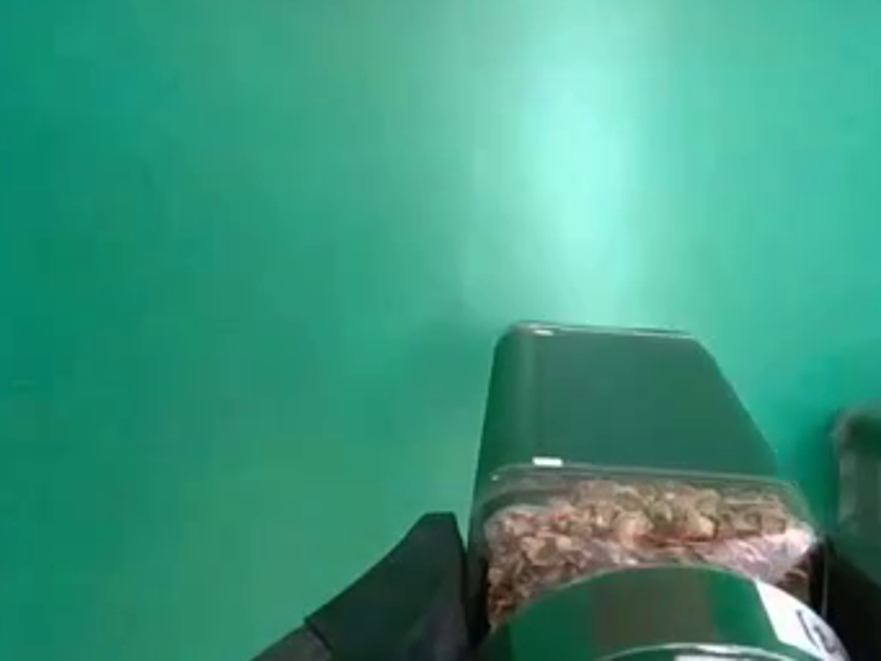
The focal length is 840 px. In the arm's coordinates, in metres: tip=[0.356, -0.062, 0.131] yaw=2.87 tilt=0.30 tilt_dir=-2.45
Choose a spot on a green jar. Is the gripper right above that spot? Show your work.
Green jar: at (634, 600)
Where the gripper would land: (645, 556)
Error right in the picture ≈ -0.010 m
Error up in the picture ≈ 0.005 m, ignoring height (the point only appears below the landing spot because of the viewpoint)
Picture right, in the arm's axes = (cos(yaw), sin(yaw)) = (cos(2.87), sin(2.87)) = (-0.963, 0.268)
Picture up, in the arm's axes = (-sin(yaw), cos(yaw)) = (-0.268, -0.963)
Move = error right · picture right + error up · picture up = -0.010 · (-0.963, 0.268) + 0.005 · (-0.268, -0.963) = (0.008, -0.007) m
Target = tip + move = (0.356, -0.062) + (0.008, -0.007) = (0.364, -0.069) m
Length of the move = √(0.008² + (-0.007)²) = 0.011 m
Lined up (within 0.02 m)? 0.011 < 0.02, so yes
